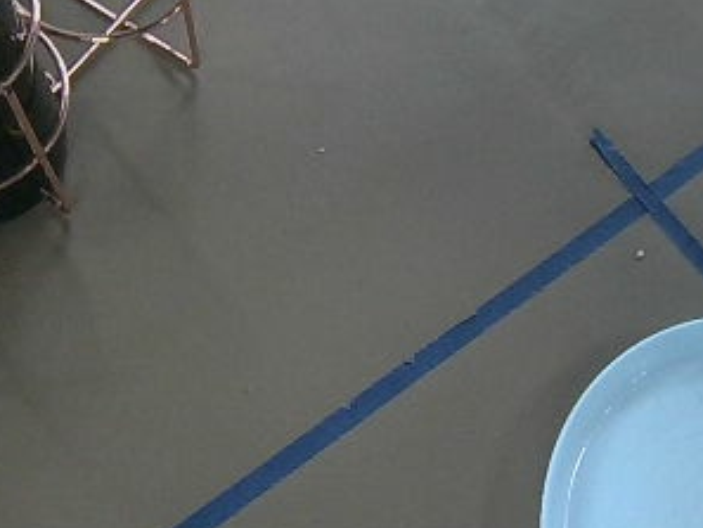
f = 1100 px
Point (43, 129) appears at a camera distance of 44 centimetres.
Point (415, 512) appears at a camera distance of 43 centimetres.
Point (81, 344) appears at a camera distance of 45 centimetres.
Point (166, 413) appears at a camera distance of 44 centimetres.
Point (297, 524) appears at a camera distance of 43 centimetres.
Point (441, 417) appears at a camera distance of 45 centimetres.
